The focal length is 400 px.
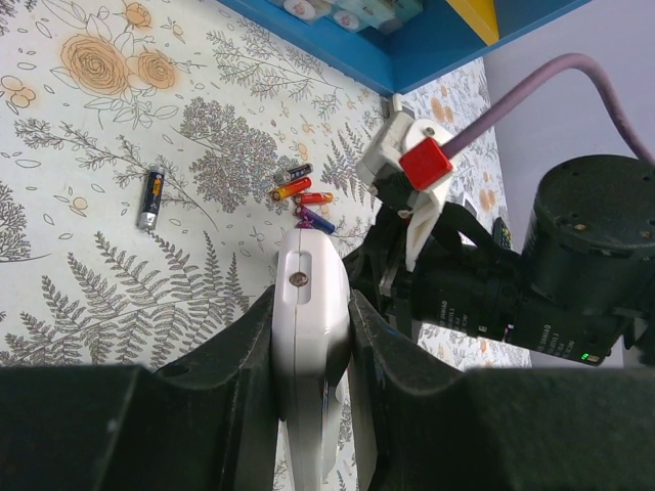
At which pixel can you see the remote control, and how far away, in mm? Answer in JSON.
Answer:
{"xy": [305, 268], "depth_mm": 112}

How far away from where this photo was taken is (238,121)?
329mm

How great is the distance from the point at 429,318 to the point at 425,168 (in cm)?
11.2

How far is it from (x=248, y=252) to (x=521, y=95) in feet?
0.695

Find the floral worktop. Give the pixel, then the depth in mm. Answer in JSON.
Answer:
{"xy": [83, 257], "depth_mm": 228}

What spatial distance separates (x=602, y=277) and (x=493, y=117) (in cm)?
8.4

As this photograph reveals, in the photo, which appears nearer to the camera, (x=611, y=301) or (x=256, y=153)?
(x=611, y=301)

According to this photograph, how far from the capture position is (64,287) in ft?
0.718

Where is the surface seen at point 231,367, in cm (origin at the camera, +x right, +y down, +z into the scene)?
(-1.7, 2.3, 7.8)

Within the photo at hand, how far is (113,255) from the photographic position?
0.788ft

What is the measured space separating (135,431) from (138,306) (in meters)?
0.231

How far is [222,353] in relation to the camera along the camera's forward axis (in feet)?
0.281

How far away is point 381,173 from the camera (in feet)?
0.657

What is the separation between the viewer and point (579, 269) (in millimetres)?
175

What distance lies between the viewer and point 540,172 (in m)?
0.778

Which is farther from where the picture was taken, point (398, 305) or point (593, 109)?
point (593, 109)

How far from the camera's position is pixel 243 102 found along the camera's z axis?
33.5 centimetres

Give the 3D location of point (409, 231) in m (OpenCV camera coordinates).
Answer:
(0.049, -0.009, 0.216)
